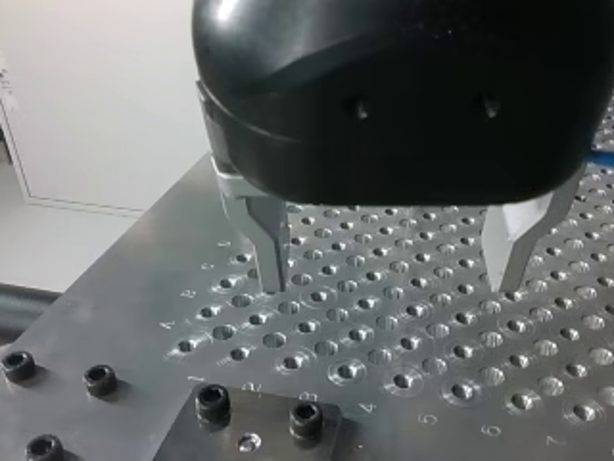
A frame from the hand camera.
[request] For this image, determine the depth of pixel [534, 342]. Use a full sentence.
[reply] Judging by eye, pixel [534, 342] is 21.6 centimeters from the camera.
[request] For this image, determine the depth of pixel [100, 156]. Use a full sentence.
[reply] Judging by eye, pixel [100, 156] is 156.0 centimeters from the camera.
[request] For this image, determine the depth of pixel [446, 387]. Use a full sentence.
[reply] Judging by eye, pixel [446, 387] is 19.8 centimeters from the camera.
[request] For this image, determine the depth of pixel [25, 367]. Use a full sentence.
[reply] Judging by eye, pixel [25, 367] is 20.3 centimeters from the camera.
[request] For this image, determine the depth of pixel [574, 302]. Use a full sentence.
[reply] Judging by eye, pixel [574, 302] is 23.7 centimeters from the camera.
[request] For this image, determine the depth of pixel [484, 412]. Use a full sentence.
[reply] Judging by eye, pixel [484, 412] is 18.8 centimeters from the camera.
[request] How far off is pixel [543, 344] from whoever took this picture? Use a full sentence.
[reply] Along the camera's viewing axis, pixel [543, 344] is 21.5 centimeters out.
